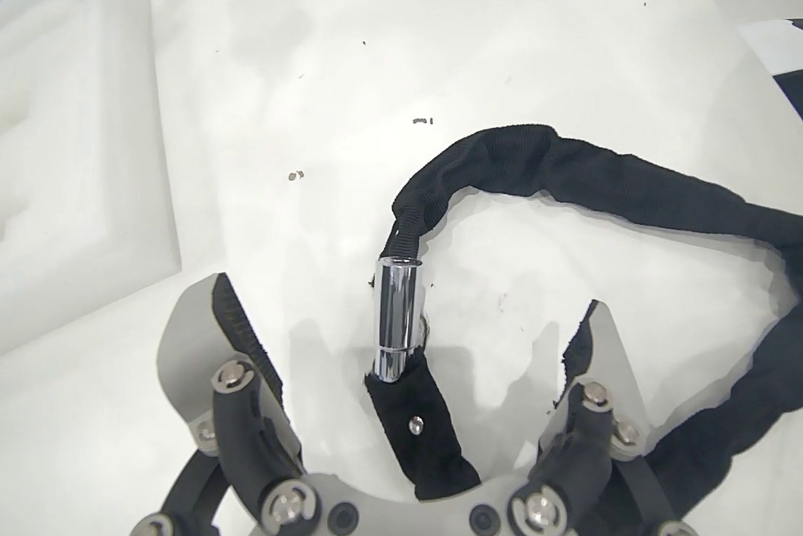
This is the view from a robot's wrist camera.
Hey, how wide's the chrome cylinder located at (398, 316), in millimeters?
approx. 20mm

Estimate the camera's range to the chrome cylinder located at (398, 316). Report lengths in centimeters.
approx. 12.8cm

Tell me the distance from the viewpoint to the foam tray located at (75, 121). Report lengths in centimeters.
approx. 17.7cm

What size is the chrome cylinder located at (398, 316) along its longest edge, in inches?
approx. 1.9in

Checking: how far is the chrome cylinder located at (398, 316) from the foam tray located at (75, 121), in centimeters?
approx. 22.4cm

